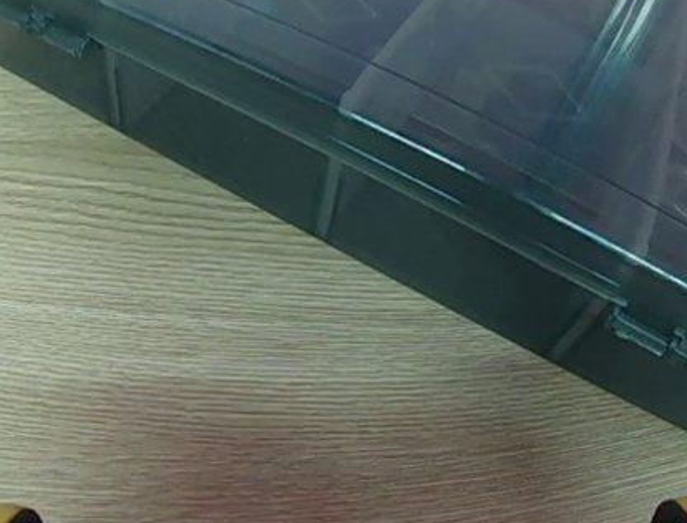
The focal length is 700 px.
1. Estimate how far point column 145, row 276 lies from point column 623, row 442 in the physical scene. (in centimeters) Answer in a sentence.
Point column 623, row 442 and point column 145, row 276 are 14.0 centimeters apart.
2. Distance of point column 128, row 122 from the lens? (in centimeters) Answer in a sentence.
Along the camera's viewing axis, point column 128, row 122 is 20.3 centimeters out.
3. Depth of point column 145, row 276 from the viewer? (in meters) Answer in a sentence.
From where the picture was taken, point column 145, row 276 is about 0.187 meters away.
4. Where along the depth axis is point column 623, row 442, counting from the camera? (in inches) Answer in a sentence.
The depth of point column 623, row 442 is 7.0 inches.
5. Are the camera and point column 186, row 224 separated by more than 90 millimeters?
yep
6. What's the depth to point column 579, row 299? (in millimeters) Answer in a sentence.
Looking through the camera, point column 579, row 299 is about 157 millimeters away.
